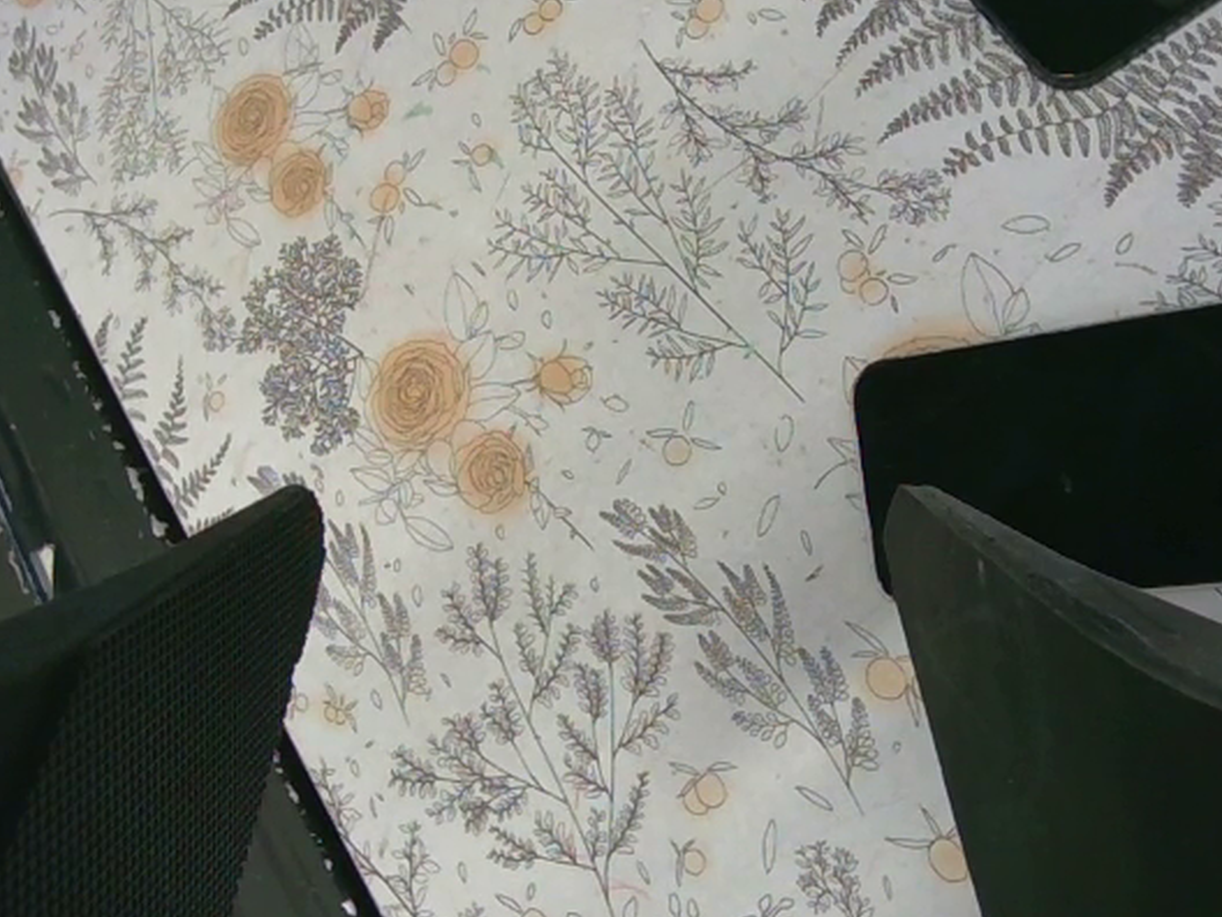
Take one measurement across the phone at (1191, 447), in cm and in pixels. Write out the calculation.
Physical size ~ 6.8 cm
Endpoints: (1176, 312), (1206, 582)
Apparent size = sqrt((1206 - 1176)**2 + (582 - 312)**2) = 272 px
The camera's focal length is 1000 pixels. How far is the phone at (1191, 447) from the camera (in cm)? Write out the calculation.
Distance = focal length * physical size / apparent size = 1000 * 6.8 / 272 = 25.0 cm
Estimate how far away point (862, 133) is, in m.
0.309
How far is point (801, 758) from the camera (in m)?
0.279
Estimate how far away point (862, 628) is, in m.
0.280
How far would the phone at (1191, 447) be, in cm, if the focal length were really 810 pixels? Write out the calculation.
Distance = focal length * physical size / apparent size = 810 * 6.8 / 272 = 20.2 cm
